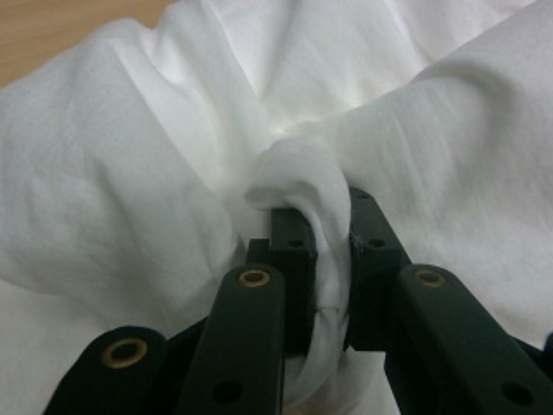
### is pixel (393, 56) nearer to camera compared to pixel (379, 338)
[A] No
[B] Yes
A

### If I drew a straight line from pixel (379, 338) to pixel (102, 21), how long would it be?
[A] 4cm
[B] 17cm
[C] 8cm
B

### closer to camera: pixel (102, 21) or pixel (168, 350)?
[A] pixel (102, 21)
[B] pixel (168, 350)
B

